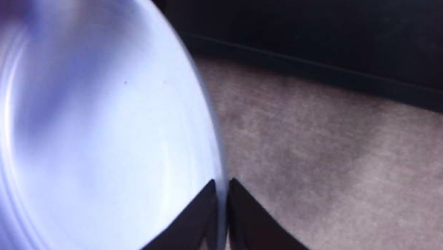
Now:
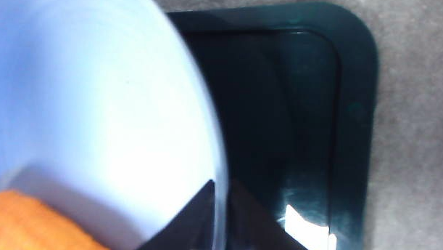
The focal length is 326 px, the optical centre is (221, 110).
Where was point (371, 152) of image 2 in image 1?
out of view
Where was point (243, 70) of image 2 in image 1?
out of view
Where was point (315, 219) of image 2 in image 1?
out of view
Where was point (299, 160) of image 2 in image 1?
out of view
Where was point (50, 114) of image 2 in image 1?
out of view
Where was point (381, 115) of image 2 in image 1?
out of view
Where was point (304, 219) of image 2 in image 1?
out of view
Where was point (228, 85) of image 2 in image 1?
out of view
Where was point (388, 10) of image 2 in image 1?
out of view
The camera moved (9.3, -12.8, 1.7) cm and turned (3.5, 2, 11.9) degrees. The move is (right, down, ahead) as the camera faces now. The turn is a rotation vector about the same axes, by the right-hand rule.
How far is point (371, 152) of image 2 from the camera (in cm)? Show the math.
In image 1: out of view, so can't triangulate
Estimated depth ≈ 12.6 cm
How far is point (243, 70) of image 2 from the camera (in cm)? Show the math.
In image 1: out of view, so can't triangulate
Estimated depth ≈ 14.6 cm
